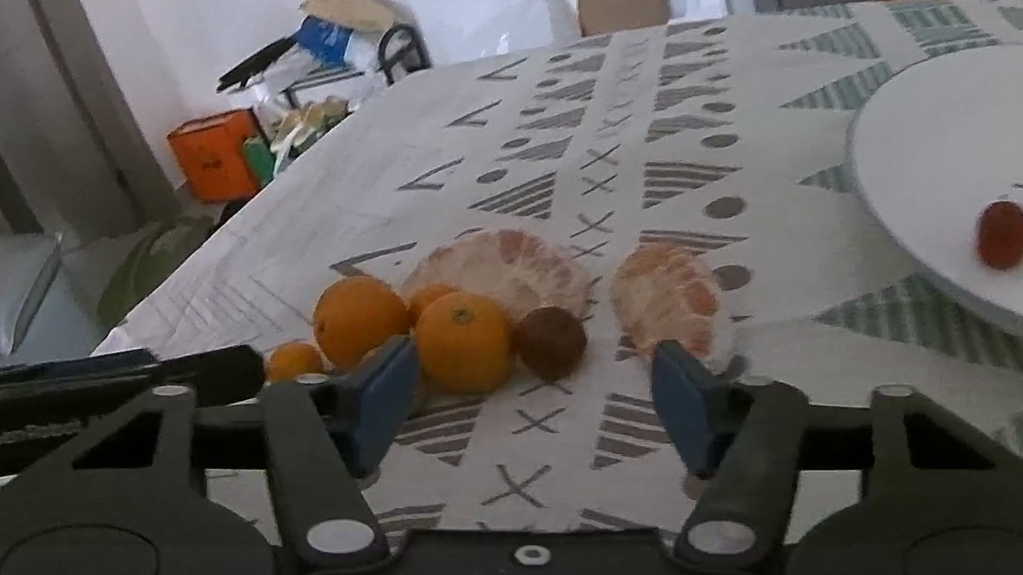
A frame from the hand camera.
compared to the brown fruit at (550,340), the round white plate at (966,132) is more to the right in this shot.
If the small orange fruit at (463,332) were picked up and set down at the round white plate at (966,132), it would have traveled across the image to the right.
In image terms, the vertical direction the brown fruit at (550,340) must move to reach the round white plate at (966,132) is up.
